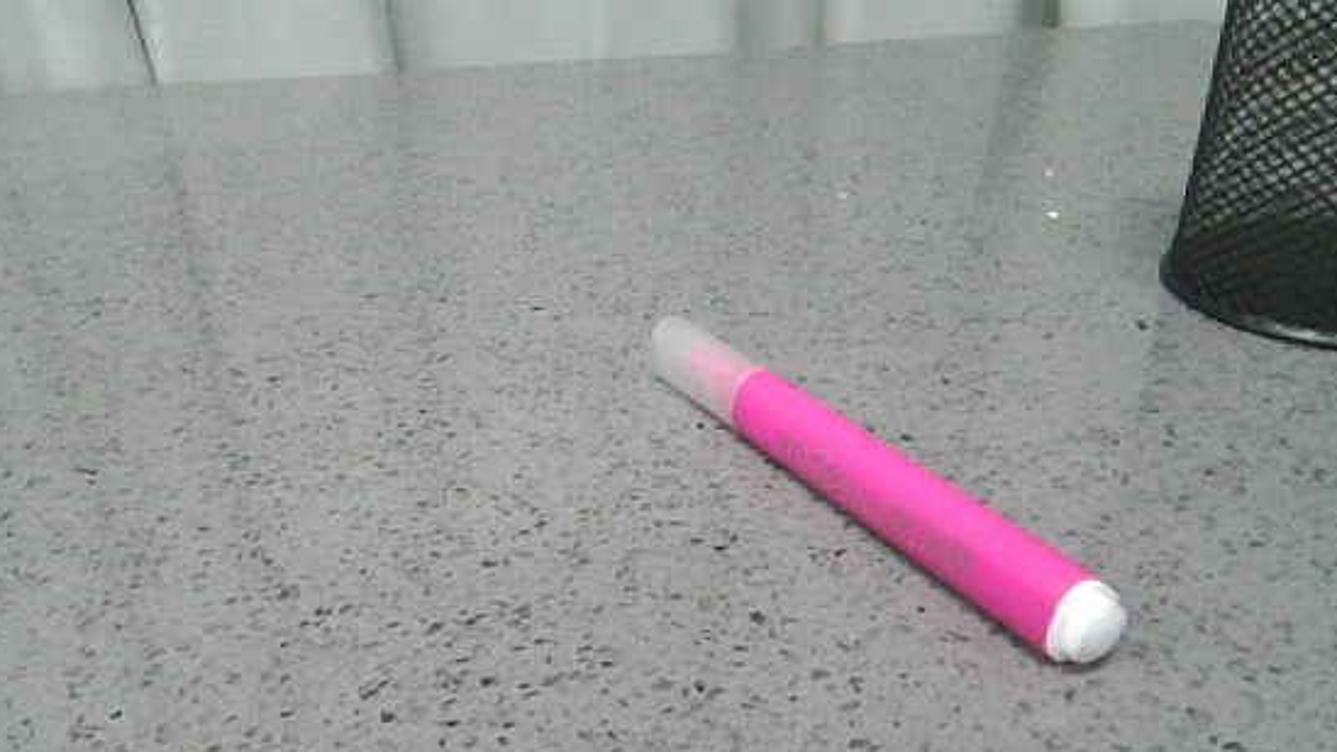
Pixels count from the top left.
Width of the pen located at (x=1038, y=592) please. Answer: 1.4 centimeters
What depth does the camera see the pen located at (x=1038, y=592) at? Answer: 19.8 centimeters
